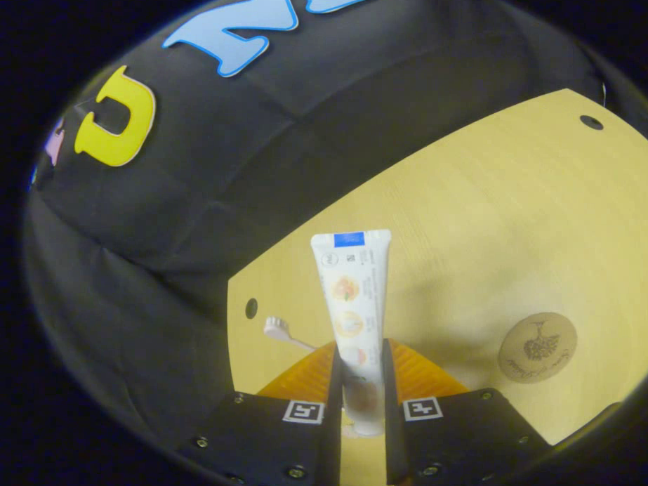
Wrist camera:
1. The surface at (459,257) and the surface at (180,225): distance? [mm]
661 mm
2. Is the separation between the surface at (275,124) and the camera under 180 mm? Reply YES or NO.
NO
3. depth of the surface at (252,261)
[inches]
27.5 in
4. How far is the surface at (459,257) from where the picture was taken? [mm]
256 mm
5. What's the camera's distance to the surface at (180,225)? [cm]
54.6 cm
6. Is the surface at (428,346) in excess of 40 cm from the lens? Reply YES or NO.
NO
